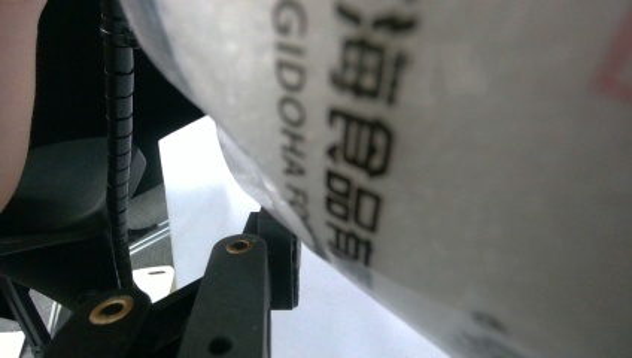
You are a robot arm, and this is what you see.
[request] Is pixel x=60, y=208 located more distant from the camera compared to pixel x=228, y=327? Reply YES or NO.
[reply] YES
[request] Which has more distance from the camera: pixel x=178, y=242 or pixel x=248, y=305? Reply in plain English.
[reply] Pixel x=178, y=242 is deeper.
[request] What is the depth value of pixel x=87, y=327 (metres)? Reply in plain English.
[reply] It's roughly 0.062 m from the lens.
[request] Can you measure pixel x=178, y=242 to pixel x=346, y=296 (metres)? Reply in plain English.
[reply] It comes to 0.156 m.
